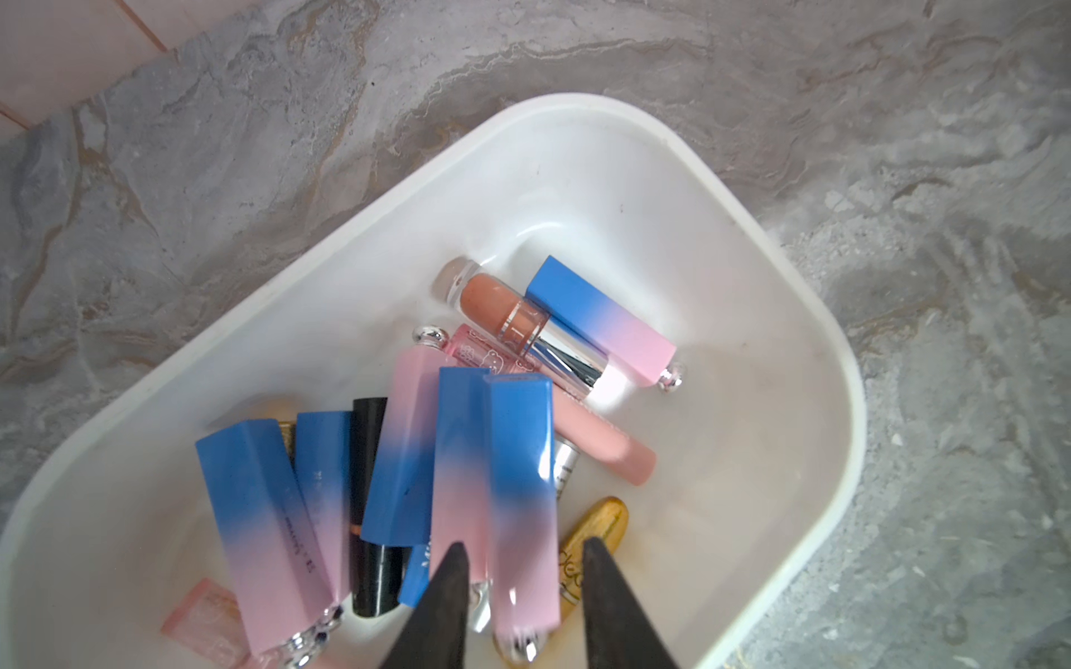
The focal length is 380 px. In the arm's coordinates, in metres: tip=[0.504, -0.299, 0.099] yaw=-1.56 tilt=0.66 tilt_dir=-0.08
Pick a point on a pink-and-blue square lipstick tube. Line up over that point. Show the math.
Pink-and-blue square lipstick tube: at (641, 352)
Going straight down, the gripper lands at: (522, 536)
Offset right in the image ≈ 0.055 m
Offset up in the image ≈ 0.058 m
Image right, in the arm's axes = (cos(yaw), sin(yaw)) = (cos(-1.56), sin(-1.56)) = (0.011, -1.000)
Image up, in the arm's axes = (-sin(yaw), cos(yaw)) = (1.000, 0.011)
Move = offset right * image right + offset up * image up = 0.055 * (0.011, -1.000) + 0.058 * (1.000, 0.011) = (0.059, -0.054) m
New position = tip + move = (0.504, -0.299) + (0.059, -0.054) = (0.563, -0.353) m
Distance to move = sqrt(0.059^2 + (-0.054)^2) = 0.080 m
Lined up to begin with (within 0.02 m)? 0.080 >= 0.02, so no
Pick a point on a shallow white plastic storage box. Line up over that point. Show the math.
Shallow white plastic storage box: at (574, 179)
Going straight down, the gripper lands at: (522, 536)
Offset right in the image ≈ 0.024 m
Offset up in the image ≈ 0.127 m
Image right, in the arm's axes = (cos(yaw), sin(yaw)) = (cos(-1.56), sin(-1.56)) = (0.011, -1.000)
Image up, in the arm's axes = (-sin(yaw), cos(yaw)) = (1.000, 0.011)
Move = offset right * image right + offset up * image up = 0.024 * (0.011, -1.000) + 0.127 * (1.000, 0.011) = (0.127, -0.023) m
New position = tip + move = (0.504, -0.299) + (0.127, -0.023) = (0.631, -0.322) m
Distance to move = sqrt(0.127^2 + (-0.023)^2) = 0.129 m
Lined up to begin with (within 0.02 m)? 0.129 >= 0.02, so no
